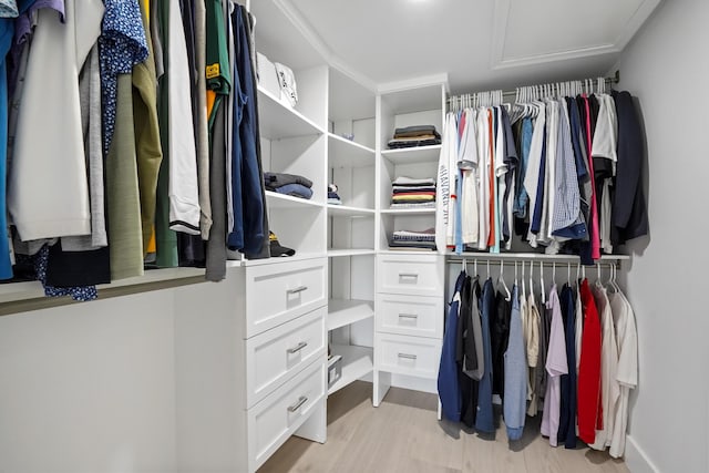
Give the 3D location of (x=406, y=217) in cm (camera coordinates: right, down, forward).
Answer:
(39, -14, 236)

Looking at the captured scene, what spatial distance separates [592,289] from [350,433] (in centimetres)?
158

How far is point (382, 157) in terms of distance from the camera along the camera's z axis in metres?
2.10

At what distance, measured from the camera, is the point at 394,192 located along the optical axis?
7.07 ft

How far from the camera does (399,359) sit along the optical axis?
6.56ft

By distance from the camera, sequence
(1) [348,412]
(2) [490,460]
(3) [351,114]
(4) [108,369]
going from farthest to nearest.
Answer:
(3) [351,114] > (1) [348,412] > (2) [490,460] > (4) [108,369]

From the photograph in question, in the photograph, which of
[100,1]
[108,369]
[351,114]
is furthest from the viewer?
[351,114]

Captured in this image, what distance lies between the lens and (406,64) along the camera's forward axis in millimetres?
1808

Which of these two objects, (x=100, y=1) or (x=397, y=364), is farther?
(x=397, y=364)

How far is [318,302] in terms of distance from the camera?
1.56m

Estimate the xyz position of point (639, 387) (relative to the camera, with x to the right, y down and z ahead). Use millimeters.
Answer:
(1349, 713, 1474)

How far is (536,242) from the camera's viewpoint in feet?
5.54

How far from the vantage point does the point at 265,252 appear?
100 cm

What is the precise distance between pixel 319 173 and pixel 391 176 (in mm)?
833

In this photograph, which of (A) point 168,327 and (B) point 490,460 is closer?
(A) point 168,327

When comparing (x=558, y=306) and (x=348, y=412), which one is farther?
(x=348, y=412)

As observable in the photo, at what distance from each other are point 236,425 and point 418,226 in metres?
1.67

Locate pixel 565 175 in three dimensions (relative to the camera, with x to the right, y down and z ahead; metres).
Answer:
(1.05, -0.30, 1.55)

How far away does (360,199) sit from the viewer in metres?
2.43

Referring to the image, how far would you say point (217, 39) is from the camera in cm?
85

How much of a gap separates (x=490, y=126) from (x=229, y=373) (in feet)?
5.81

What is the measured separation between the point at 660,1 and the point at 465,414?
6.94 ft

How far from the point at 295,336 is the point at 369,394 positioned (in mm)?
1108
